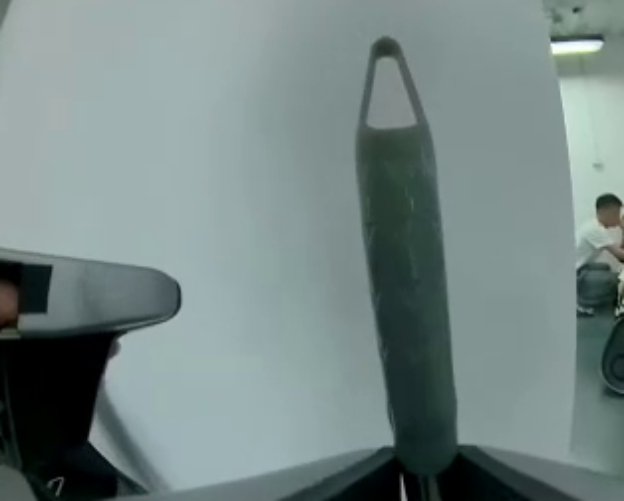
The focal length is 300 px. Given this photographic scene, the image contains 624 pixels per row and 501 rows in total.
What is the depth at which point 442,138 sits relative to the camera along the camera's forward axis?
0.903 feet

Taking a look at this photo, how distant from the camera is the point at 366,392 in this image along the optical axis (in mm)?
368

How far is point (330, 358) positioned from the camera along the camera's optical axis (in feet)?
1.283

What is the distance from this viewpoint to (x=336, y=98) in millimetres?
333

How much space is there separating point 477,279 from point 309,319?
8.77 inches

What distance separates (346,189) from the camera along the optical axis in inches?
13.38

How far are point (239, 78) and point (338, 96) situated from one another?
0.163 meters

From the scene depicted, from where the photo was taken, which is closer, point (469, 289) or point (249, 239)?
point (469, 289)

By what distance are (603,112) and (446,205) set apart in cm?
307.0

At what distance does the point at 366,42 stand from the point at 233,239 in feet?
0.988

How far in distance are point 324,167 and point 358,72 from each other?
0.364 feet

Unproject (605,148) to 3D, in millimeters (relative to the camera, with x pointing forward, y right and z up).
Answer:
(1817, 2489, 1082)

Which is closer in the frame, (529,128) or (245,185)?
(529,128)

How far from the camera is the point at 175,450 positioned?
0.777 m

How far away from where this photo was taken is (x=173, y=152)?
0.510 metres

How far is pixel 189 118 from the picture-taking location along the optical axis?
18.84 inches

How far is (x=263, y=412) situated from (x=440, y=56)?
571 mm

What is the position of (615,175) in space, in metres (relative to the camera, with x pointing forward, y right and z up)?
(1.790, 2.609, 0.829)

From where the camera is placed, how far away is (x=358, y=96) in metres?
0.317

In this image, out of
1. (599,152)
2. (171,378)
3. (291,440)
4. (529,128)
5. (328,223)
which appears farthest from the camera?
(599,152)

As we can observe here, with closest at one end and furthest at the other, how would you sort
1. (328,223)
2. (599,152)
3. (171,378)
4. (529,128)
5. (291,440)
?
(529,128) < (328,223) < (291,440) < (171,378) < (599,152)

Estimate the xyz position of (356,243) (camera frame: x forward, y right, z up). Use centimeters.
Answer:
(34.2, 4.9, 0.8)

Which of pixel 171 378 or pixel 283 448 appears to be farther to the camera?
pixel 171 378
